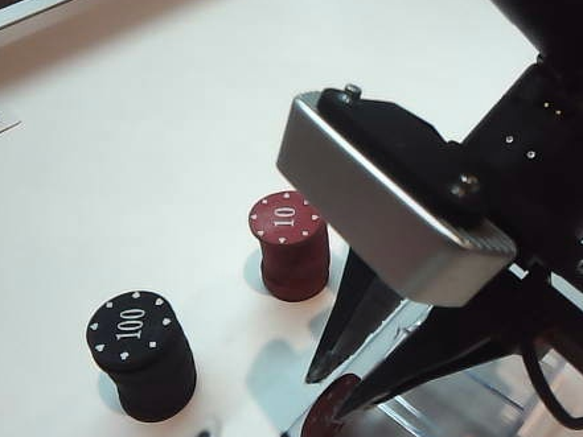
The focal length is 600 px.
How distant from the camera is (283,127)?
0.45 m

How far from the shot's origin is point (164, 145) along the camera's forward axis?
1.451ft

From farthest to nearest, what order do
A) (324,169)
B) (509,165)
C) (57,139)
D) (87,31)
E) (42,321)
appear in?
(87,31), (57,139), (42,321), (509,165), (324,169)

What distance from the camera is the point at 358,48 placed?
522 millimetres

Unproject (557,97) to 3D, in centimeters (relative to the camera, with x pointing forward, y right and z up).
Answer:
(18.9, 8.4, 3.8)

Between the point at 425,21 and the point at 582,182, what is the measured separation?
0.40 metres

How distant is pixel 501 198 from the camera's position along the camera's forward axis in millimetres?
182

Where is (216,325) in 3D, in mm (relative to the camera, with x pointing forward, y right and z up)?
(329, -41, -59)

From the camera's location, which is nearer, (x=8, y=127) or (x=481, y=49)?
(x=8, y=127)

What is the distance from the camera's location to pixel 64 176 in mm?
424

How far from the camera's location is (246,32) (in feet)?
1.81

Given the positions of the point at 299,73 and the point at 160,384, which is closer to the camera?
the point at 160,384

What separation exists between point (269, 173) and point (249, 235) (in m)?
0.06

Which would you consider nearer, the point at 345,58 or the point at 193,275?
the point at 193,275

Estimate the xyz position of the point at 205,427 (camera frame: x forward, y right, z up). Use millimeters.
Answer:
(289, -41, -100)

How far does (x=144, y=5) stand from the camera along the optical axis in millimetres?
596

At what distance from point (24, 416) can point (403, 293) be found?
0.755ft

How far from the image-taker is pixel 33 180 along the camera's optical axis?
0.42 meters

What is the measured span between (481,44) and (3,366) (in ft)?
1.43

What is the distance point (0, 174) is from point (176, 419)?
239 millimetres

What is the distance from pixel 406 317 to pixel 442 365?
0.11 m

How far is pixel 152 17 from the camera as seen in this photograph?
0.58 m

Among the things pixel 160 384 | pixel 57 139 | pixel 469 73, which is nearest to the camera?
pixel 160 384
